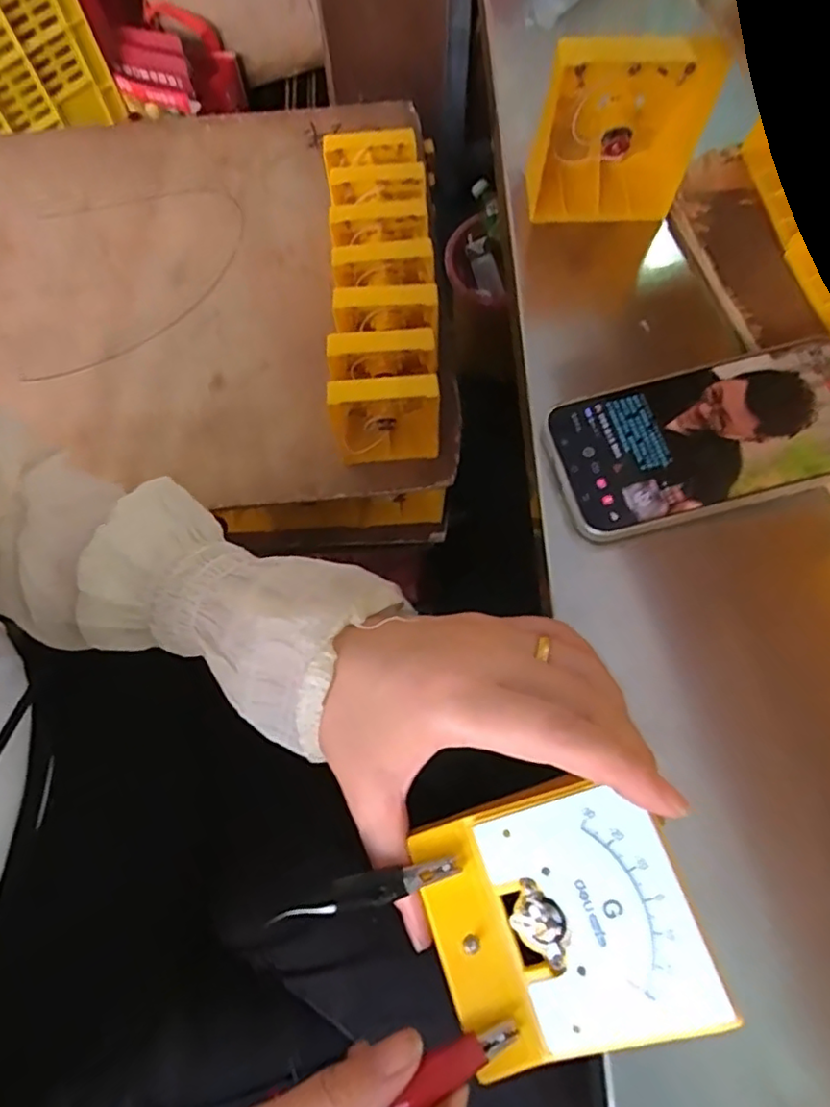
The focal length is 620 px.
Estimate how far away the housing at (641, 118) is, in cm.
33.7
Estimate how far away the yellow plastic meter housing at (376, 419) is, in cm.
48.0
